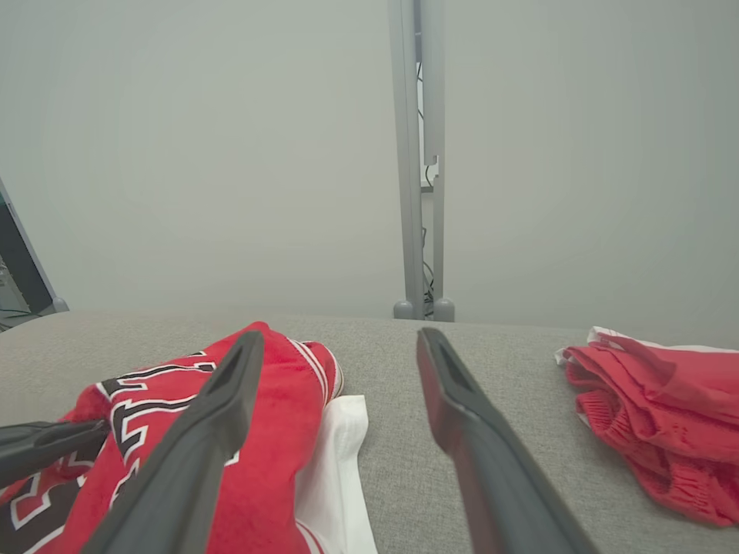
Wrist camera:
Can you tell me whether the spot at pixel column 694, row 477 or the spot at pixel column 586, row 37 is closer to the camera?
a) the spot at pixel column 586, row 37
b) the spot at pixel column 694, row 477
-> b
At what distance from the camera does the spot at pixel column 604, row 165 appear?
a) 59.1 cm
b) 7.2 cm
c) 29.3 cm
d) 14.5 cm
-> a
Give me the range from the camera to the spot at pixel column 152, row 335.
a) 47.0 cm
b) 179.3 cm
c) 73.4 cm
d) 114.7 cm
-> a
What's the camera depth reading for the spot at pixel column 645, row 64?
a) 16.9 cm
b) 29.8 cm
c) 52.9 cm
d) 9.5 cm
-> c
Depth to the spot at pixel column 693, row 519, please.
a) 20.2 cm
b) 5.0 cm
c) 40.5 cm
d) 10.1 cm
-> a
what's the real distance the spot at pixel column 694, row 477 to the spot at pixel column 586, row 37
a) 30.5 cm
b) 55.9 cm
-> b
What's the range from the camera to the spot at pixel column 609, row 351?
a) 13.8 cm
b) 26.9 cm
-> b
